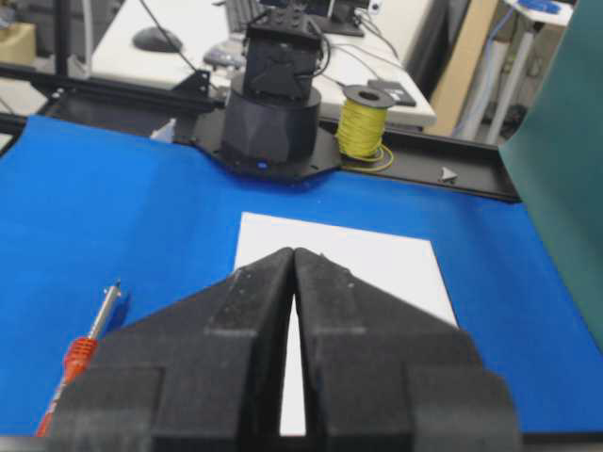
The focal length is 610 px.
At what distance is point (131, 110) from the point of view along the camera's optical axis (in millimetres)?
817

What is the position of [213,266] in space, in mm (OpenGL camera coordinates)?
(-73, -27, -532)

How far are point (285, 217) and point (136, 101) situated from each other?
13.23 inches

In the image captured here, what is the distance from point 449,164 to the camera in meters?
0.833

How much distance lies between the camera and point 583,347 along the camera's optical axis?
1.723 ft

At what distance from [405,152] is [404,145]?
0.054 feet

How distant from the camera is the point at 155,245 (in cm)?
54.4

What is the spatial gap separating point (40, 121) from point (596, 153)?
59.6cm

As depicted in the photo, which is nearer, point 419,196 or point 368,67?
point 419,196

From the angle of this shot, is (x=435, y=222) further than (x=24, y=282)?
Yes

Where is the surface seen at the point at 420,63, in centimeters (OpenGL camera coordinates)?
(39.4, 55.0, -196.4)

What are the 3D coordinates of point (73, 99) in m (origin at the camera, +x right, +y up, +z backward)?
(-0.300, 0.182, -0.820)

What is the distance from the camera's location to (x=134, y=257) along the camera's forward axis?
52.4 centimetres

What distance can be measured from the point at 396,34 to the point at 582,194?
1.489 meters

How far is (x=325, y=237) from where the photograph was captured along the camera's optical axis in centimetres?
60.9

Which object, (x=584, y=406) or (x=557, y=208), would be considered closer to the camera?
(x=584, y=406)

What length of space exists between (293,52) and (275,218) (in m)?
0.165

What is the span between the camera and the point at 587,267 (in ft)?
1.861

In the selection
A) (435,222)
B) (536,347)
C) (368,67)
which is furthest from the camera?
(368,67)

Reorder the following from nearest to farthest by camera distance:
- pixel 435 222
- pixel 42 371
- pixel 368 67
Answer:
1. pixel 42 371
2. pixel 435 222
3. pixel 368 67

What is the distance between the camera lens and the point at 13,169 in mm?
615

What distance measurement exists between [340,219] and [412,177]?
177mm

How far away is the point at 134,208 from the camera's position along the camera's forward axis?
59.0 centimetres
